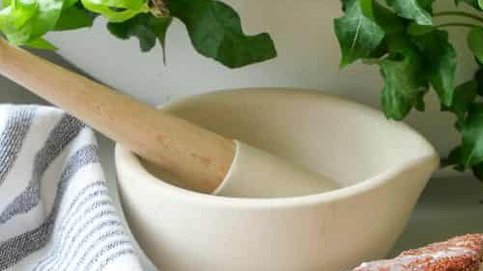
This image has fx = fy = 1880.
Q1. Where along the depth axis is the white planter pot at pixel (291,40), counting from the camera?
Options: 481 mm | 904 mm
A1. 904 mm

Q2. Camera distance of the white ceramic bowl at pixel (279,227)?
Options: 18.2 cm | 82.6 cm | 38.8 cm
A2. 82.6 cm

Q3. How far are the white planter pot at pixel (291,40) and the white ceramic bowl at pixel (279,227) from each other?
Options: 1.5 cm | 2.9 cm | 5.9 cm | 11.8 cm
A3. 11.8 cm

